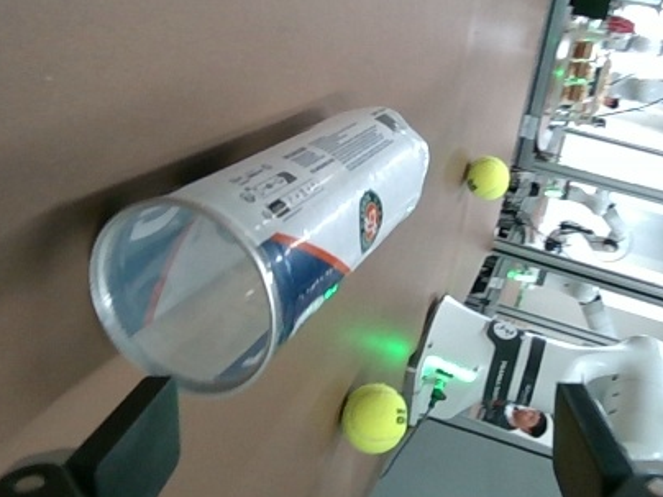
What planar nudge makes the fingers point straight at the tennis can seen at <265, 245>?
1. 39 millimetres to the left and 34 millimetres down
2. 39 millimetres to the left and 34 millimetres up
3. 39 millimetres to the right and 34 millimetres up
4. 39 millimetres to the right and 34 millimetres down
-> 2.
